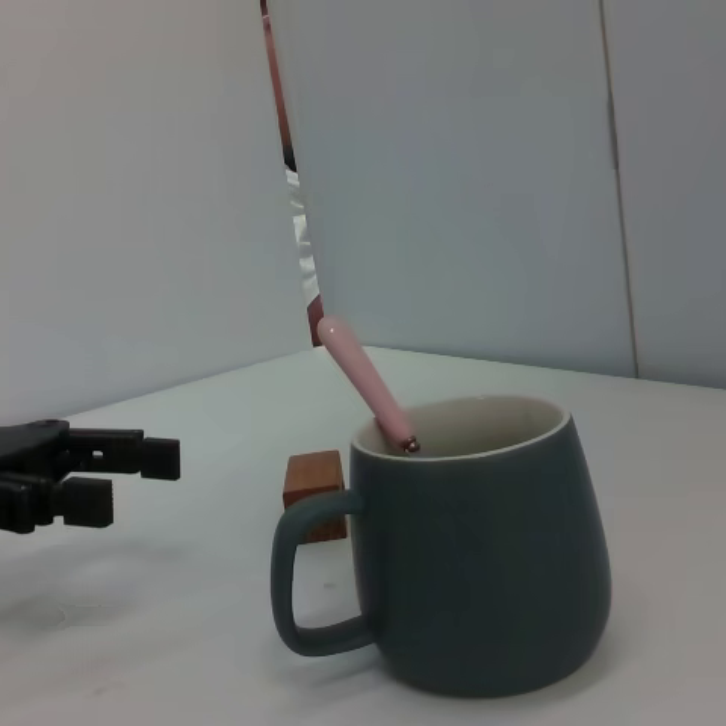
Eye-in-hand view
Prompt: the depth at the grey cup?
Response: 30.2 centimetres.

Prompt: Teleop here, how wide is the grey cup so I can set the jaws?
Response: 11.7 centimetres.

